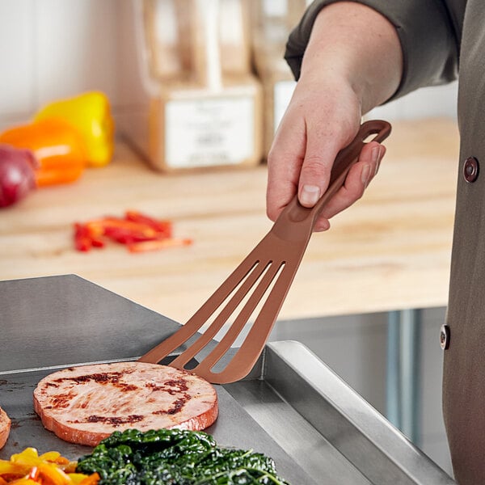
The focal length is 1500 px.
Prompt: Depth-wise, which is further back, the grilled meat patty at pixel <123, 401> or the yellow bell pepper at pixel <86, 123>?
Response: Of the grilled meat patty at pixel <123, 401> and the yellow bell pepper at pixel <86, 123>, the one sitting further away is the yellow bell pepper.

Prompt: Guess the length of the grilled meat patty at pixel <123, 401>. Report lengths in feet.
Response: The overall length of the grilled meat patty at pixel <123, 401> works out to 0.4 ft.

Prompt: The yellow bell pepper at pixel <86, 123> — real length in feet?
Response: Based on the photo, the length of the yellow bell pepper at pixel <86, 123> is estimated at 0.3 ft.

